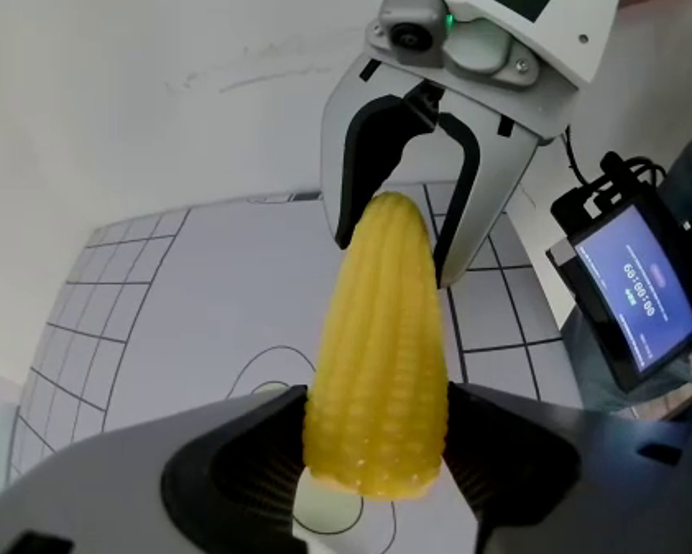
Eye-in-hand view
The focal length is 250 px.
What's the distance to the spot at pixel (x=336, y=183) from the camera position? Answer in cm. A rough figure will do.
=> It's roughly 13 cm from the lens.
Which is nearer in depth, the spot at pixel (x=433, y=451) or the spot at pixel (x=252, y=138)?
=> Closer: the spot at pixel (x=433, y=451)
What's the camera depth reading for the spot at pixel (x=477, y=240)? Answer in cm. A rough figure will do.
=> Its depth is about 11 cm.
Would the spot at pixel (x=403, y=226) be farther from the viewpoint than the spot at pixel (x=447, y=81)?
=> Yes.
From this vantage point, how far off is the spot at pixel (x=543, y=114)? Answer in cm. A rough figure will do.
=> The camera is 7 cm from the spot at pixel (x=543, y=114).
